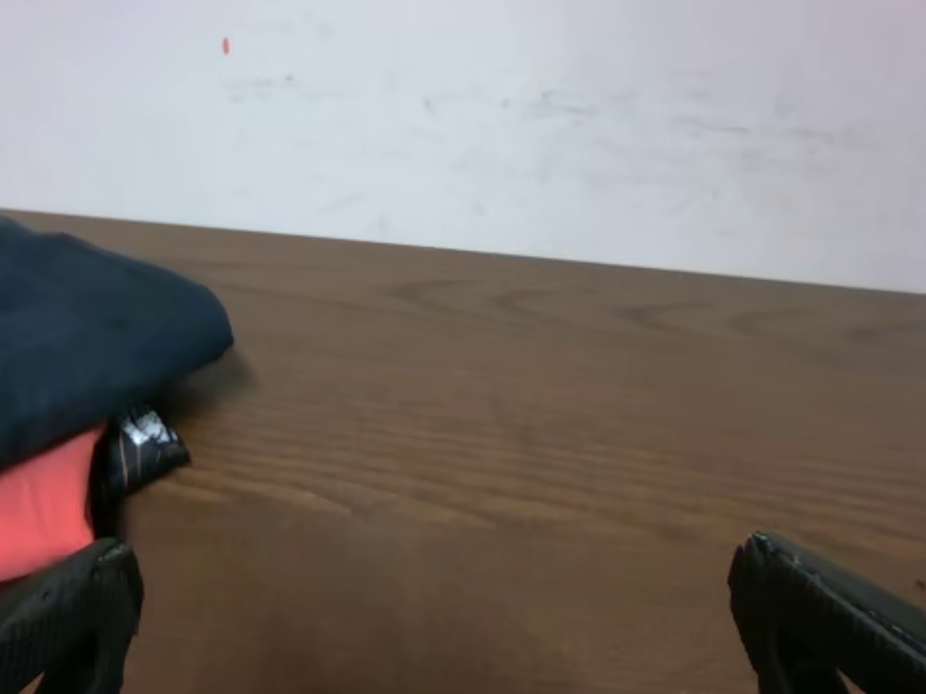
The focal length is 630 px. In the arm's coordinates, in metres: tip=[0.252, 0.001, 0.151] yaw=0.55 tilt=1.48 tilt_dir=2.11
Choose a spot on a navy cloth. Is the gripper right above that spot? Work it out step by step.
Navy cloth: pixel (2, 330)
Going straight down, the gripper lands: below the picture
Error right in the picture: about -0.192 m
Error up in the picture: about 0.186 m
Picture right, in the arm's axes = (cos(yaw), sin(yaw)) = (cos(0.55), sin(0.55)) = (0.853, 0.523)
Picture up, in the arm's axes = (-sin(yaw), cos(yaw)) = (-0.523, 0.853)
Move = error right * picture right + error up * picture up = -0.192 * (0.853, 0.523) + 0.186 * (-0.523, 0.853) = (-0.261, 0.058) m
New position = tip + move = (0.252, 0.001) + (-0.261, 0.058) = (-0.009, 0.059) m
Length of the move = sqrt((-0.261)^2 + 0.058^2) = 0.267 m
Lined up (within 0.02 m)? 0.267 >= 0.02, so no
